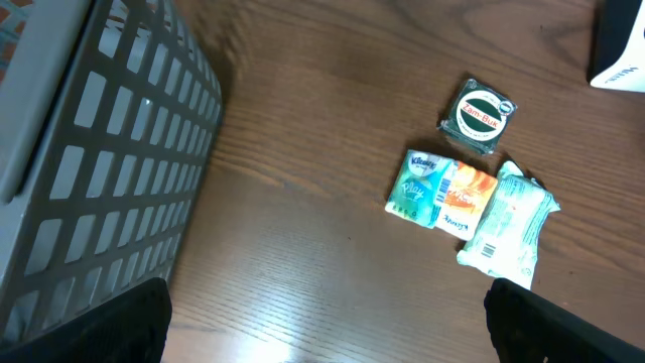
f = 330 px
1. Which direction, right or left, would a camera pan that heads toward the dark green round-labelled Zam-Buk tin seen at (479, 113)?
right
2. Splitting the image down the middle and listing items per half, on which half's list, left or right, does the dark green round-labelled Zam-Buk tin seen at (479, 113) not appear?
left
